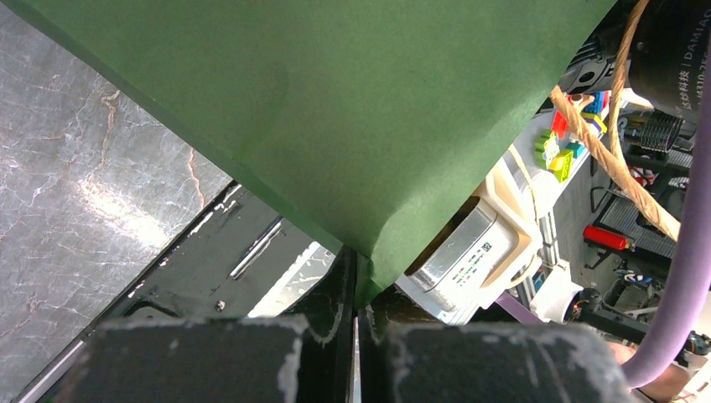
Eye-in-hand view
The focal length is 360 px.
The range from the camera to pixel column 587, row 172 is 332.0 cm.
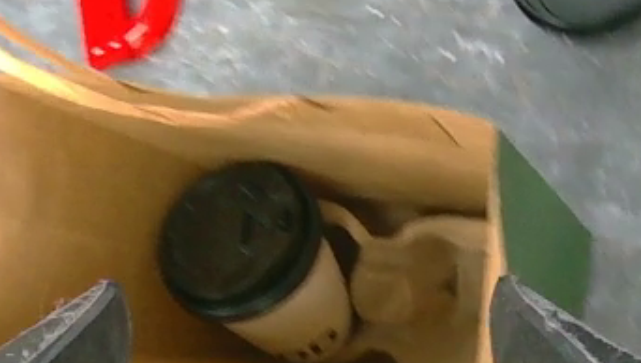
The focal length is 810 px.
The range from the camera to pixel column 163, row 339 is 42.9 cm.
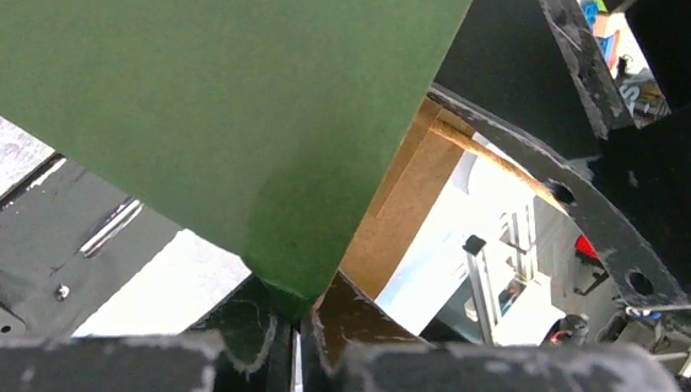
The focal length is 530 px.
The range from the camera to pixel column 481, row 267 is 83.6 cm.
